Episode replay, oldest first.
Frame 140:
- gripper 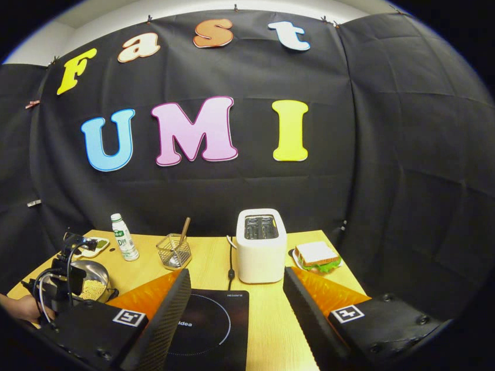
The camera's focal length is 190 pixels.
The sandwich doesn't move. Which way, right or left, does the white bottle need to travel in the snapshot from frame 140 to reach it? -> Right.
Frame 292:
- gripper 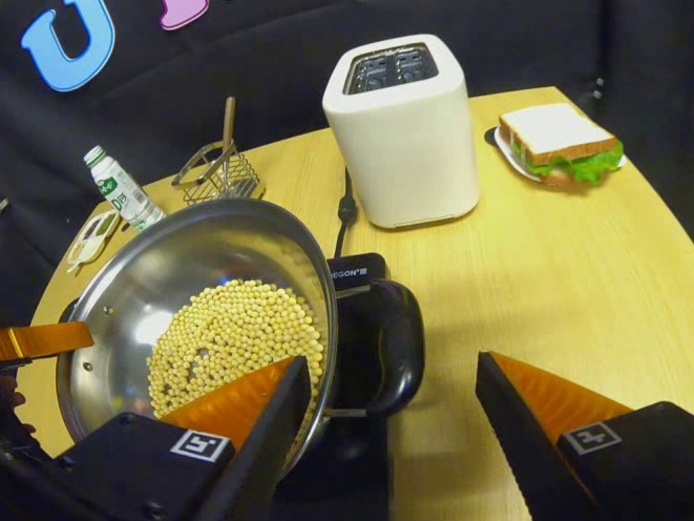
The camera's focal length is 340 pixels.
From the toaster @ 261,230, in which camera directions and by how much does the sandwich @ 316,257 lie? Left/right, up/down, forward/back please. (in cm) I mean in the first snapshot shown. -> Right: 16.1 cm; down: 9.4 cm; back: 2.1 cm.
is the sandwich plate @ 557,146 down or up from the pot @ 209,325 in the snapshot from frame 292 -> Up.
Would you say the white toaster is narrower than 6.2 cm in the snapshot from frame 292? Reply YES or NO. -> NO.
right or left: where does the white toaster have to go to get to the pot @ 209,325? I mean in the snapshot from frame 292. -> Left.
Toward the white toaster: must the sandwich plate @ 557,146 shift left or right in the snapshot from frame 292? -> Left.
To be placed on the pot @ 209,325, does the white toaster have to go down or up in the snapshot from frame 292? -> Down.
